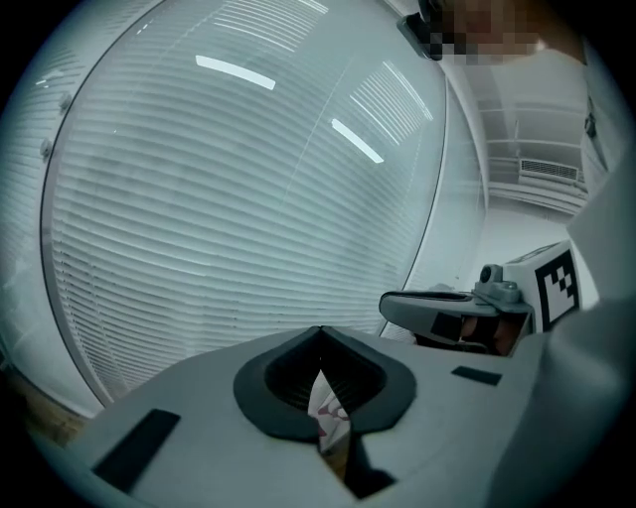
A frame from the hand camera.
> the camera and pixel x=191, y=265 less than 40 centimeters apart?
yes
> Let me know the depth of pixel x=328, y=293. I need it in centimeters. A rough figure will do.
About 38 centimeters from the camera.
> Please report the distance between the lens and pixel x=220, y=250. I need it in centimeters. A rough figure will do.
Estimated at 23 centimeters.
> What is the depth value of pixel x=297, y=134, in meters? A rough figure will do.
0.23 meters.
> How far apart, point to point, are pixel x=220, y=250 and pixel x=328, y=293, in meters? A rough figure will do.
Around 0.27 meters.
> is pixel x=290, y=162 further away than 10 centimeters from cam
yes
